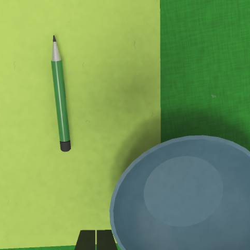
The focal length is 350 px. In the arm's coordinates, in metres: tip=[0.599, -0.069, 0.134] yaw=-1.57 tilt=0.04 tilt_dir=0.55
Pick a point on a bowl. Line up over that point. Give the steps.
Bowl: at (193, 198)
Where the gripper would land: (99, 140)
Error right in the image ~ 0.081 m
Error up in the image ~ -0.051 m
Image right, in the arm's axes = (cos(yaw), sin(yaw)) = (cos(-1.57), sin(-1.57)) = (0.001, -1.000)
Image up, in the arm's axes = (-sin(yaw), cos(yaw)) = (1.000, 0.001)
Move = error right * image right + error up * image up = 0.081 * (0.001, -1.000) + (-0.051) * (1.000, 0.001) = (-0.051, -0.081) m
Goal = tip + move = (0.599, -0.069) + (-0.051, -0.081) = (0.548, -0.150) m
Length of the move = sqrt((-0.051)**2 + (-0.081)**2) = 0.096 m
Lined up to begin with (within 0.02 m)? 0.096 >= 0.02, so no
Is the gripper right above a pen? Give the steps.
Pen: at (60, 98)
Where the gripper would land: (99, 140)
Error right in the image ~ -0.030 m
Error up in the image ~ 0.037 m
Image right, in the arm's axes = (cos(yaw), sin(yaw)) = (cos(-1.57), sin(-1.57)) = (0.001, -1.000)
Image up, in the arm's axes = (-sin(yaw), cos(yaw)) = (1.000, 0.001)
Move = error right * image right + error up * image up = -0.030 * (0.001, -1.000) + 0.037 * (1.000, 0.001) = (0.037, 0.030) m
Goal = tip + move = (0.599, -0.069) + (0.037, 0.030) = (0.636, -0.039) m
Length of the move = sqrt(0.037**2 + 0.030**2) = 0.048 m
Lined up (within 0.02 m)? 0.048 >= 0.02, so no
